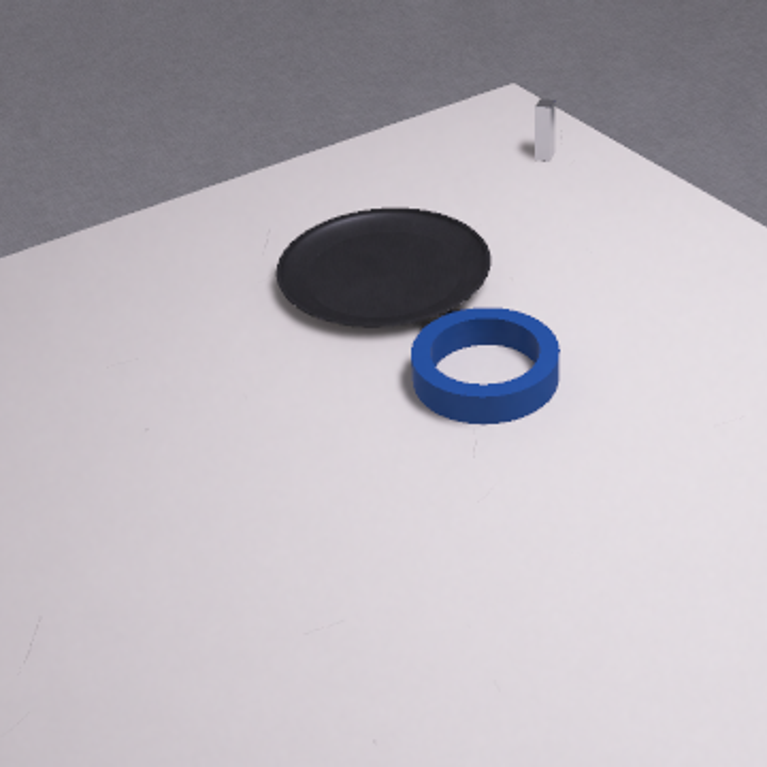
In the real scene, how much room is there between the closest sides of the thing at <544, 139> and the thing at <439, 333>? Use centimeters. 26.3
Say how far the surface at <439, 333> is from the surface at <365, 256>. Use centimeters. 15.2
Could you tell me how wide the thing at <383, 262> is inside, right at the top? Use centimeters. 16.3
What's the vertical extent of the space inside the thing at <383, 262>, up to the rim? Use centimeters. 0.9
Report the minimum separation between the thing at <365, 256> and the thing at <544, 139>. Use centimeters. 13.5
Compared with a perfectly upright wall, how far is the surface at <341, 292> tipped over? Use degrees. 90
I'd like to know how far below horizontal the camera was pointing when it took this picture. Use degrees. 38
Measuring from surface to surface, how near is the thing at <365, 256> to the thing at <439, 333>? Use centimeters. 1.9
